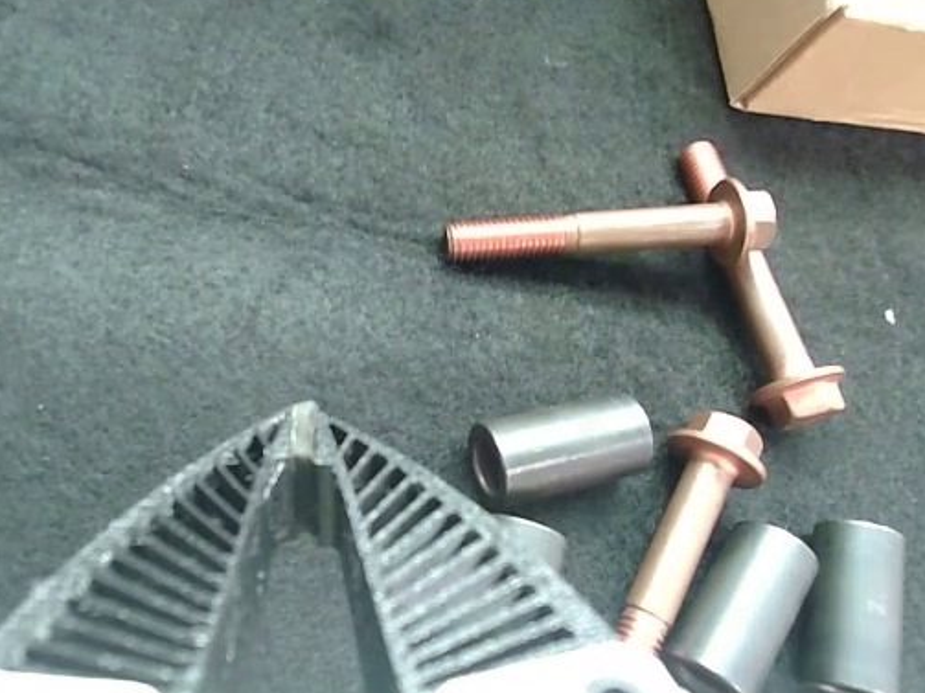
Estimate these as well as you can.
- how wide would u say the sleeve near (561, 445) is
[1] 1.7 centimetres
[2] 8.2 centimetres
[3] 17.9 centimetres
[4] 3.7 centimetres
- 1
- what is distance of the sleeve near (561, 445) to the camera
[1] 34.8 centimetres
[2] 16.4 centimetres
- 2
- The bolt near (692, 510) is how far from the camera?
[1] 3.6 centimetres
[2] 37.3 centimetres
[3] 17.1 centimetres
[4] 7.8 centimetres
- 3
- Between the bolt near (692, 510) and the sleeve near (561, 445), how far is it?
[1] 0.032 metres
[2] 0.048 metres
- 1
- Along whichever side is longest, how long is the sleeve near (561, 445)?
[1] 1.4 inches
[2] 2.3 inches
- 1
